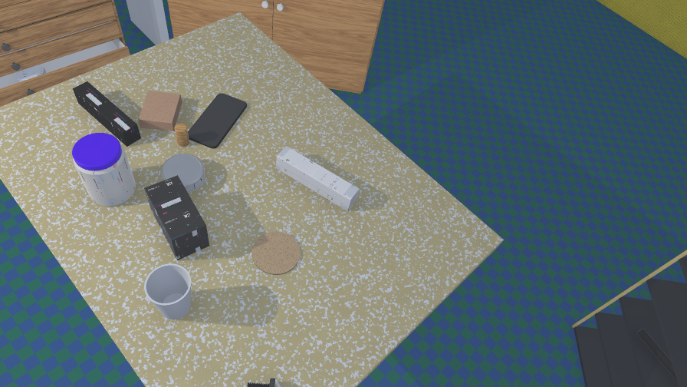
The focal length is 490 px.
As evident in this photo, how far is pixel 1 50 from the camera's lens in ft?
5.751

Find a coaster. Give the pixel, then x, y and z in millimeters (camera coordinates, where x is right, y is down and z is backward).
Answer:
(276, 253), at (-133, 118, -964)

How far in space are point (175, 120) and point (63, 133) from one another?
0.235 m

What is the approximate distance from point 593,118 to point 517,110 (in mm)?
408

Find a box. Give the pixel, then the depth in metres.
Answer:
[177, 217], 0.891 metres

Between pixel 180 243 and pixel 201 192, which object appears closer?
pixel 180 243

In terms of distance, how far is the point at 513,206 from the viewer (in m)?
2.065

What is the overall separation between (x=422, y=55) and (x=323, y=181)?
68.52 inches

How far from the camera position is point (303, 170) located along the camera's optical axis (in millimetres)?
1040

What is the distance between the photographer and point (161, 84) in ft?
3.873

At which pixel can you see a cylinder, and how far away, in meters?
(182,134), 1.049 meters

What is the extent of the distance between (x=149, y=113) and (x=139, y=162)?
121 millimetres

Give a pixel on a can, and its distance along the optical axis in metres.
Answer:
[185, 170], 1.006 metres

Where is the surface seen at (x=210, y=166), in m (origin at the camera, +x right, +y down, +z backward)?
(-0.292, -0.060, -1.065)

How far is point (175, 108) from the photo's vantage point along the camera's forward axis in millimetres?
1106

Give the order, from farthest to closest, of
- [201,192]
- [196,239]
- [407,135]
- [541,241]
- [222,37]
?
[407,135], [541,241], [222,37], [201,192], [196,239]

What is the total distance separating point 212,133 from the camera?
110.8cm

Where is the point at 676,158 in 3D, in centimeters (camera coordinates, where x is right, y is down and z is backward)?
(164.0, -17.2, -239.1)

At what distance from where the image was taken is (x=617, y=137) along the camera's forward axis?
241.7cm

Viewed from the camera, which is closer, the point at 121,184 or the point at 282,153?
the point at 121,184

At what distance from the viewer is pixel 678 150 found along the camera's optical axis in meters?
2.426
